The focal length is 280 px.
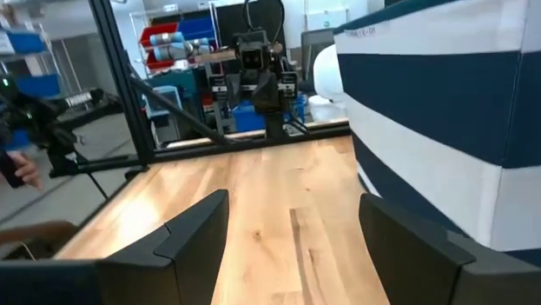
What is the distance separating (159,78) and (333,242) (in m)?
2.567

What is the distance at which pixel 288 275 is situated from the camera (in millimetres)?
326

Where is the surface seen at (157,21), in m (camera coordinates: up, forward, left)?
(2.139, 4.584, 1.842)

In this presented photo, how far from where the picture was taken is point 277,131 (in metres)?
0.754

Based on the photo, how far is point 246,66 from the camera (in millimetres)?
590

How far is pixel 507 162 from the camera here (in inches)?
6.33

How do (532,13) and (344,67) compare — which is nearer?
(532,13)

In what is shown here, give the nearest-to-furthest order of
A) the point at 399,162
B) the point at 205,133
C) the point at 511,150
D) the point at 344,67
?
the point at 511,150 → the point at 399,162 → the point at 344,67 → the point at 205,133

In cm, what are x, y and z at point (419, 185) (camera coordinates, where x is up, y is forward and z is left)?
(-3.2, 26.7, -14.3)

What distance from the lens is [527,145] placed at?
0.508 ft

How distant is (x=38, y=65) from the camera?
373.5 cm

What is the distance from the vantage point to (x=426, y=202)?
26.2 cm

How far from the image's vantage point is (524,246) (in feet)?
0.599

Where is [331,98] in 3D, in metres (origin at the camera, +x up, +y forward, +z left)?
(0.357, 1.878, -0.405)

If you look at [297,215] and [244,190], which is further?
[244,190]

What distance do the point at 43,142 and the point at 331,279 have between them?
81.9 centimetres

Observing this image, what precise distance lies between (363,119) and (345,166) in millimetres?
203

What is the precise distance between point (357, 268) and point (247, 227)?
173mm

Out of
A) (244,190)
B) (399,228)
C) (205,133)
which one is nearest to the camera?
(399,228)

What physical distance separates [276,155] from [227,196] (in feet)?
1.935

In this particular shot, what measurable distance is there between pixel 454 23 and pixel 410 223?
0.489ft

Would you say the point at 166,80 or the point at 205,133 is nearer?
the point at 205,133

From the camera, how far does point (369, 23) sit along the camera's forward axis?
0.280 metres
